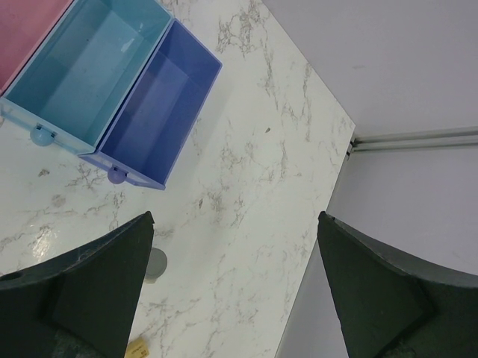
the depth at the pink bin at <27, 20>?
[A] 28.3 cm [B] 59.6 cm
[A]
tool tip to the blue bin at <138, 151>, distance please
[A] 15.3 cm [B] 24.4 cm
[B]
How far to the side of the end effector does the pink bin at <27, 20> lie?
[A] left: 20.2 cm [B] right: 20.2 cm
[A]
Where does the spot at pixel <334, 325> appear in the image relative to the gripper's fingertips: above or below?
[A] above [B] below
[B]
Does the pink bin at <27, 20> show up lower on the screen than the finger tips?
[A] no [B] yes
[A]
